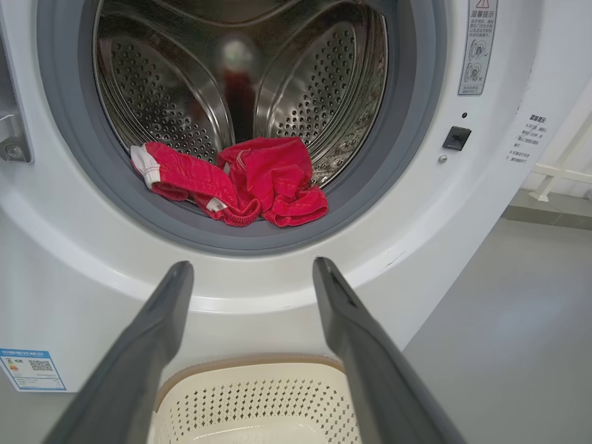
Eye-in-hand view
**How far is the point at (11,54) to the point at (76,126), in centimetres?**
~5.9 centimetres.

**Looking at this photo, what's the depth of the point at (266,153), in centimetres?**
~36.6 centimetres.

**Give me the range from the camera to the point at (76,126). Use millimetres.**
~212 millimetres.

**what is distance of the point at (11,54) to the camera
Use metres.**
~0.173 metres.

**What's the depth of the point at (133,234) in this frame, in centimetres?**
~28.0 centimetres.

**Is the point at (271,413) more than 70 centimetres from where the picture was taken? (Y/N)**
N.

